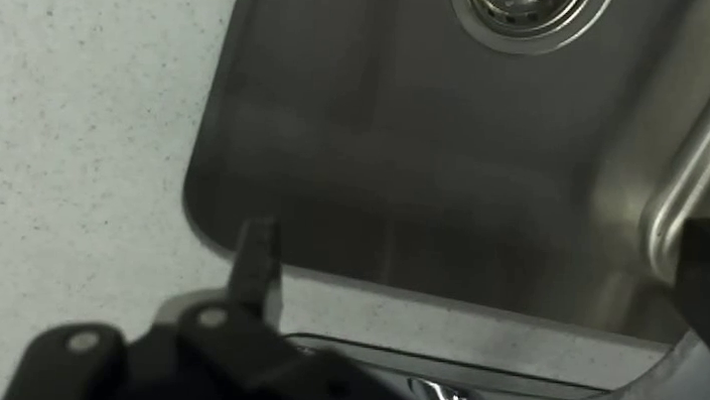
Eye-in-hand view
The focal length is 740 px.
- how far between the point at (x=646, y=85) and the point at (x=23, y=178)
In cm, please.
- 42.3 centimeters
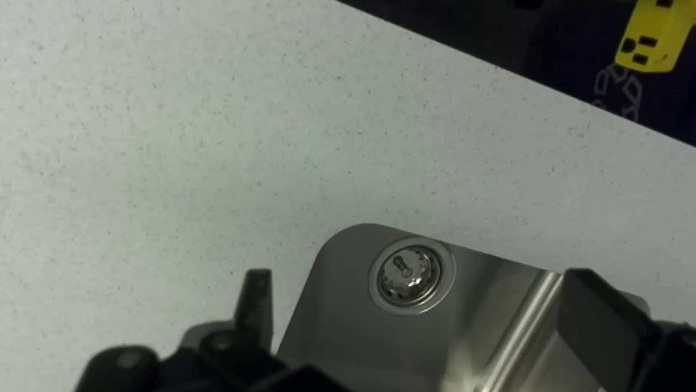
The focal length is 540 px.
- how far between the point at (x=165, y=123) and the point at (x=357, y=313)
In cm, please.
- 38.9 centimeters
